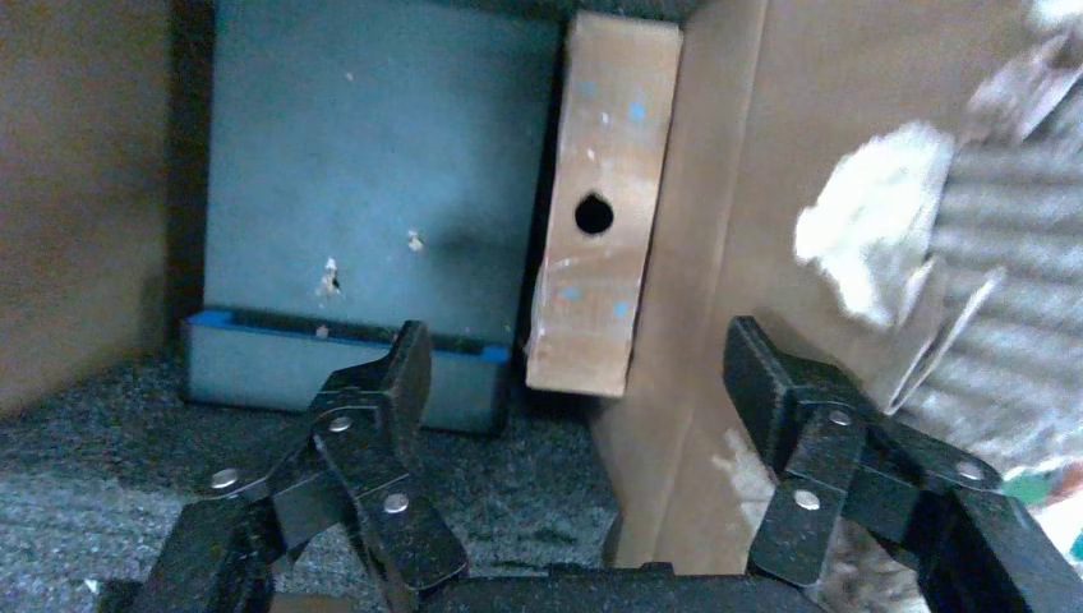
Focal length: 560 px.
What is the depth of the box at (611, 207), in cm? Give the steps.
Physical size ≈ 4.6 cm
Opposite edges: (550, 199), (654, 213)
Size in pixels = √((654 - 550)² + (213 - 199)²) = 105 px
Depth = focal length × physical size / size in pixels = 560 × 4.6 / 105 = 24.5 cm
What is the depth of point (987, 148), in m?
0.104
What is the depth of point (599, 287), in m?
0.254
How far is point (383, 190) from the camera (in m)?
0.269
